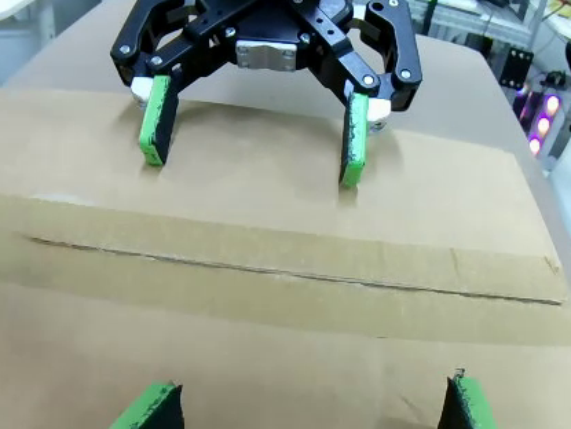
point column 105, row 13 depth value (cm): 67
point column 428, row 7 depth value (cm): 133
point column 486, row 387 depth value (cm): 16
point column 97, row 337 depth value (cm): 15
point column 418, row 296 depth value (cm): 19
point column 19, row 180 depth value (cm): 21
